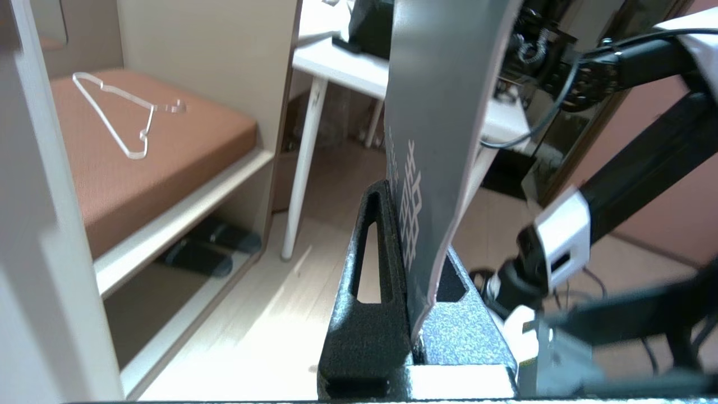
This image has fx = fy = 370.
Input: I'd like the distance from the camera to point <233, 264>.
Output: roughly 1.152 m
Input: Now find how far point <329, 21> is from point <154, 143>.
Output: roughly 0.643 m
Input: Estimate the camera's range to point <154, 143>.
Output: roughly 0.788 m
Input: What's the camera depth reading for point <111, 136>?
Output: roughly 0.763 m
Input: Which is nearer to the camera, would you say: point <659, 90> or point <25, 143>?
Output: point <25, 143>
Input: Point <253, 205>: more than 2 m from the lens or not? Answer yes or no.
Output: no
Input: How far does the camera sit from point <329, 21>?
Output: roughly 1.112 m
